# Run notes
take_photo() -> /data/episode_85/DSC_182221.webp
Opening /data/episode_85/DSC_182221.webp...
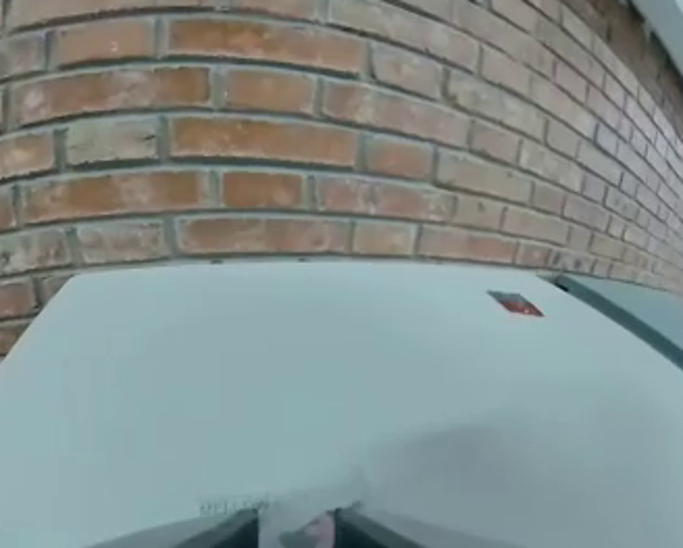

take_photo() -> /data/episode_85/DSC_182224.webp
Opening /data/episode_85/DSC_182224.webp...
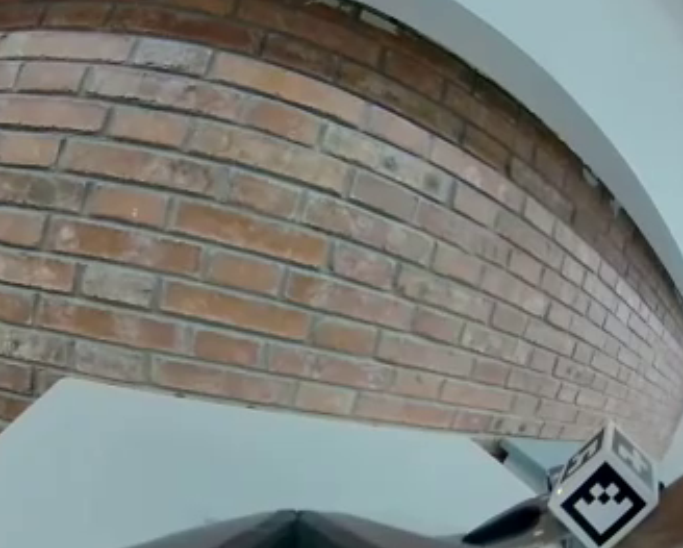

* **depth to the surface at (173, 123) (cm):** 41.2
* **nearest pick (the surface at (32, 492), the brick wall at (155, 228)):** surface at (32, 492)
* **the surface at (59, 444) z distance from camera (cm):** 21.7
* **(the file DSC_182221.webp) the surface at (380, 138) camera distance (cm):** 43.7
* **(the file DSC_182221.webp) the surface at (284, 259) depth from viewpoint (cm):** 44.1
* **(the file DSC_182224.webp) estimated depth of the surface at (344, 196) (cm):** 50.5
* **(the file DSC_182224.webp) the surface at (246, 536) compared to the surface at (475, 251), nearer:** surface at (246, 536)
